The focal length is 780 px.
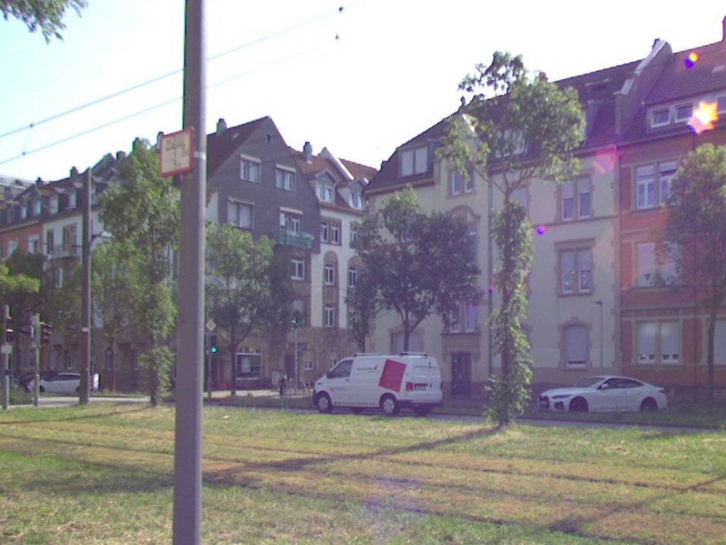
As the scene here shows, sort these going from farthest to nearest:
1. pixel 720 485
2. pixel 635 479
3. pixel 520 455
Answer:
1. pixel 520 455
2. pixel 635 479
3. pixel 720 485

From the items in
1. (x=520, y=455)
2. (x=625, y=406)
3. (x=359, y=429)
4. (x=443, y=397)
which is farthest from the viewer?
(x=625, y=406)

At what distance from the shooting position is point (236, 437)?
53.5 ft

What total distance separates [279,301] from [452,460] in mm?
30322

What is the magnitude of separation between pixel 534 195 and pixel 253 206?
2780 centimetres

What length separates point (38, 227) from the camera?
77.5 meters

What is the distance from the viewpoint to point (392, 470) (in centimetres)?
1067

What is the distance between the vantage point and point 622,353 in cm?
3552

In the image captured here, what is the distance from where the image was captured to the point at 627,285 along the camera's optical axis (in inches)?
1406

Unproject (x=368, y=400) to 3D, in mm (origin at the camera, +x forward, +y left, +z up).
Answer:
(25398, -193, -4071)

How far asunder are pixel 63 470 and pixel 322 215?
186 feet

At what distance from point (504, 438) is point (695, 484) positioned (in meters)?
5.34

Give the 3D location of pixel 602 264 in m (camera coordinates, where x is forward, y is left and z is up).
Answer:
(36.81, -11.46, 0.40)

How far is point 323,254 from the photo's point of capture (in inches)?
2631

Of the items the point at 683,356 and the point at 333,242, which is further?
the point at 333,242

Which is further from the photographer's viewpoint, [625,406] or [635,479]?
[625,406]

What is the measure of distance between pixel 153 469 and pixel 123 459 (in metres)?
1.34

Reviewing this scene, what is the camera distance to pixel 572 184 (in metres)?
38.5

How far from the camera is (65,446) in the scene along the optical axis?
14824mm

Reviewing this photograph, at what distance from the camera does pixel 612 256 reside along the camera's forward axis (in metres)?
36.5

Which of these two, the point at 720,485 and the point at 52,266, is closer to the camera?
the point at 720,485

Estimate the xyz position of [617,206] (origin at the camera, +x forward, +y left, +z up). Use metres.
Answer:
(36.61, -12.05, 3.04)

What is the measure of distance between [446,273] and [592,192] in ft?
32.8
